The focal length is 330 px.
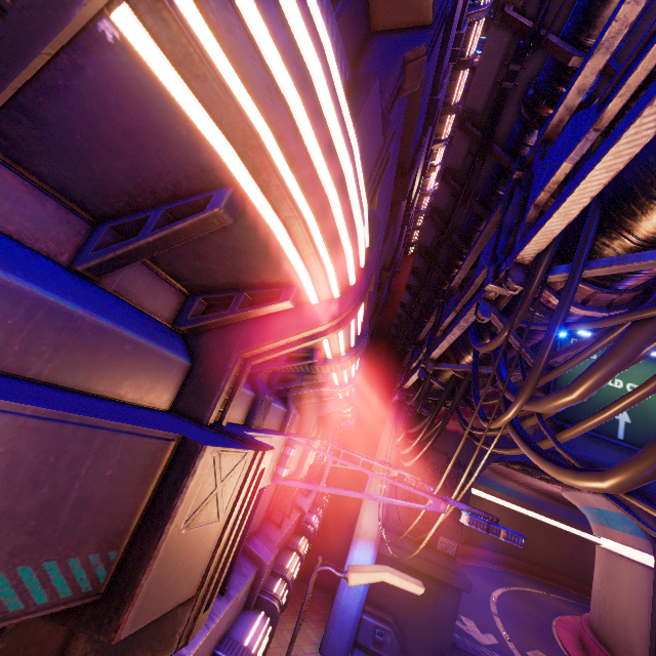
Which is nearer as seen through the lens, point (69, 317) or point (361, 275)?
point (69, 317)

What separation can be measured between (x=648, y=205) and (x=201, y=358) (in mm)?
4304

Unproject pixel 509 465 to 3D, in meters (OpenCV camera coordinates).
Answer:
(15.27, 11.57, 27.53)

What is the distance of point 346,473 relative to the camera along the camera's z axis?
2052 centimetres

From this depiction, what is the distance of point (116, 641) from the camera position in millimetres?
1231

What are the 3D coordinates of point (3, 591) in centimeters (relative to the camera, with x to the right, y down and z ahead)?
(-99, 81, 100)

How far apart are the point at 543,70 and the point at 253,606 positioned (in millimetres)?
10446

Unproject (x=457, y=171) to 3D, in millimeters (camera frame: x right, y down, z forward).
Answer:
(3329, -4014, 8422)

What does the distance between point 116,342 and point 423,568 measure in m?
19.8

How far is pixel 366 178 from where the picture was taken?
96.5 inches

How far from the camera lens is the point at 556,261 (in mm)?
4422

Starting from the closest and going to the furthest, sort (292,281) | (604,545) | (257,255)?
(257,255), (292,281), (604,545)

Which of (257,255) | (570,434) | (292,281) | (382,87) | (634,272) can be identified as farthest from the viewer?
(570,434)

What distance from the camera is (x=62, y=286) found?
141 centimetres

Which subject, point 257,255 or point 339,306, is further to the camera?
point 339,306

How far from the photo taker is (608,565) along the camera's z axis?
26000mm

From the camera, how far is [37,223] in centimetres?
138

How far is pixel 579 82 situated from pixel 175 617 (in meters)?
6.43

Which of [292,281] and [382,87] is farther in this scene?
[382,87]

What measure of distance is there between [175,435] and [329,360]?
2.40 metres

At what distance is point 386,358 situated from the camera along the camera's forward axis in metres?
22.7

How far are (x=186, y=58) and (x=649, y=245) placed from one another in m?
4.52

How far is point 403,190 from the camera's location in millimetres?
9016
